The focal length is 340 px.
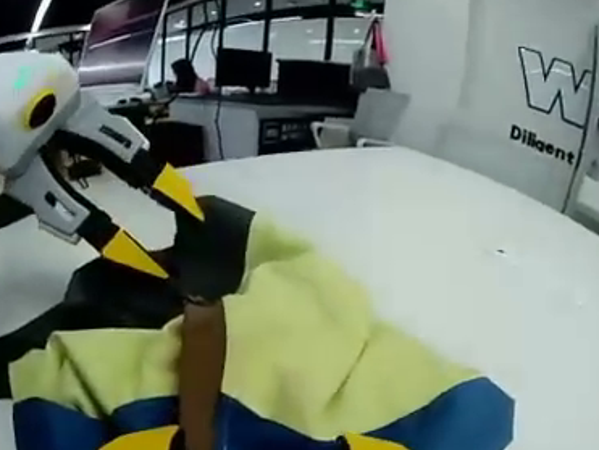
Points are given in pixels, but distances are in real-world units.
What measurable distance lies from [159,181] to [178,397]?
0.492 feet

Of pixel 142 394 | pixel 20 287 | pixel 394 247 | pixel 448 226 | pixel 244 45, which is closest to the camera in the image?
pixel 142 394

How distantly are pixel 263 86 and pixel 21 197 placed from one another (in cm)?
303.1

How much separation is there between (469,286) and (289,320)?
0.779ft

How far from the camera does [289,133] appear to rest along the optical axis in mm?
2298

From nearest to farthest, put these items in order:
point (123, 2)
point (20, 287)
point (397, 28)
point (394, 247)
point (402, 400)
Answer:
point (402, 400)
point (20, 287)
point (394, 247)
point (123, 2)
point (397, 28)

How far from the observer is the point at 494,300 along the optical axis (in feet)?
0.991

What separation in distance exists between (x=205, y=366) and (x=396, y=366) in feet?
0.336

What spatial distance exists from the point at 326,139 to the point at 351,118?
31.3 centimetres

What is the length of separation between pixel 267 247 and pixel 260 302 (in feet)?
0.216

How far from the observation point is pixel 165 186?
225 mm

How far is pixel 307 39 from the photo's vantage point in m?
3.612

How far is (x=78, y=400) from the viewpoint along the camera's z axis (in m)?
0.122

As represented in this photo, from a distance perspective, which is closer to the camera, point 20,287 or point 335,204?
point 20,287

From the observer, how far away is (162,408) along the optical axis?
0.121 metres

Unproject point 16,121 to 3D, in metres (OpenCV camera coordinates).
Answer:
(-0.144, -0.063, 0.128)

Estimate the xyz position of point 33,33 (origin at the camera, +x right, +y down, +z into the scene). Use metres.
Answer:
(-4.151, -3.503, 3.699)

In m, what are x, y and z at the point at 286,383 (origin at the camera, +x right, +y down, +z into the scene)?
(-0.005, 0.071, 0.142)

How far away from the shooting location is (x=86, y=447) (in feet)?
0.339

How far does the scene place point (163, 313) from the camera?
19.4 centimetres

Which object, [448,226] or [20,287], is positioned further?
[448,226]

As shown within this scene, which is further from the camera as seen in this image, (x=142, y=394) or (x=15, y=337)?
(x=15, y=337)

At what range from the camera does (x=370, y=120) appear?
7.475ft
